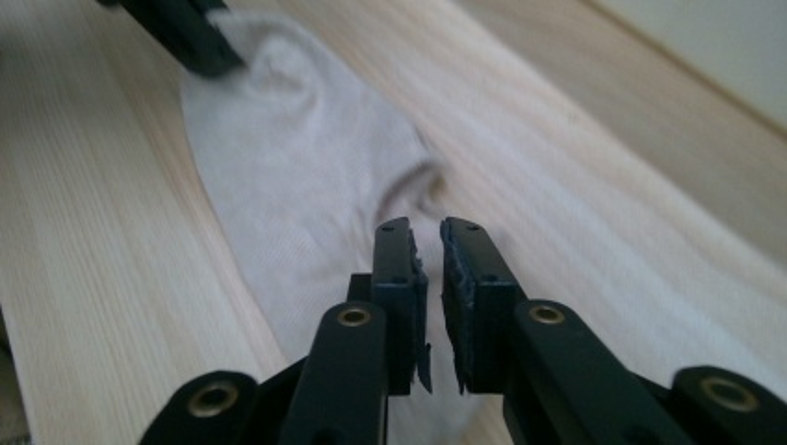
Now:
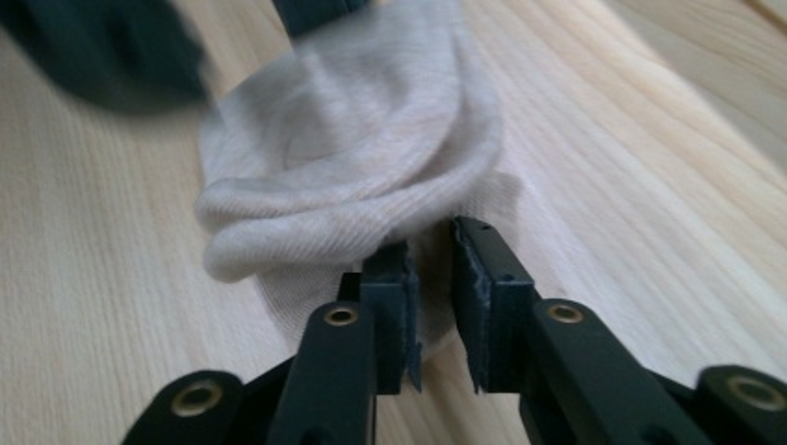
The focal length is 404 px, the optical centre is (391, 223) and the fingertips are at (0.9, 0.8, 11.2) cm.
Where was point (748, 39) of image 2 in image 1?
[561, 15]
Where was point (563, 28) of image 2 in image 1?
[417, 24]
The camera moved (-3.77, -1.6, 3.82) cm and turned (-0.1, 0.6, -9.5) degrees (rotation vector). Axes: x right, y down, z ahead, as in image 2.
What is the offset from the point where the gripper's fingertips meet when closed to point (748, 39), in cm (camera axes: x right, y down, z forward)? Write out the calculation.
In image 1: (561, 15)
Lens distortion: small
Without the rotation = (561, 15) rotated by (0.1, -0.6, 9.5) degrees = (588, 46)
Disparity in x = 588 − 748 = -160 px
Pixels from centre = 588 − 391 = 197 px
Depth = (focal length × move right − pixels from centre × move ahead) ÷ disparity = (404 × (-3.77) − 197 × 3.82) ÷ (-160) = (-1523.08 − 752.54) ÷ (-160) = -2275.62 ÷ (-160) = 14.2 cm
Right of the camera = (x − centre x) × depth ÷ focal length = (748 − 391) × 14.2 ÷ 404 = 12.5 cm
Down from the camera = (y − centre y) × depth ÷ focal length = (39 − 223) × 14.2 ÷ 404 = -6.5 cm
From the fingertips = (right, down, depth) − fingertips = (12.5, -6.5, 14.2) − (0.9, 0.8, 11.2) = (11.6, -7.3, 3.0) cm
Between the fingers? no
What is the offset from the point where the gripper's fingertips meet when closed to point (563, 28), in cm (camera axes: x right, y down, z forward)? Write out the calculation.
In image 1: (417, 24)
Lens distortion: small
Without the rotation = (417, 24) rotated by (0.1, -0.6, 9.5) degrees = (445, 30)
Disparity in x = 445 − 563 = -118 px
Pixels from centre = 445 − 391 = 54 px
Depth = (focal length × move right − pixels from centre × move ahead) ÷ disparity = (404 × (-3.77) − 54 × 3.82) ÷ (-118) = (-1523.08 − 206.28) ÷ (-118) = -1729.36 ÷ (-118) = 14.7 cm
Right of the camera = (x − centre x) × depth ÷ focal length = (563 − 391) × 14.7 ÷ 404 = 6.3 cm
Down from the camera = (y − centre y) × depth ÷ focal length = (28 − 223) × 14.7 ÷ 404 = -7.1 cm
From the fingertips = (right, down, depth) − fingertips = (6.3, -7.1, 14.7) − (0.9, 0.8, 11.2) = (5.4, -7.9, 3.5) cm
Between the fingers? no
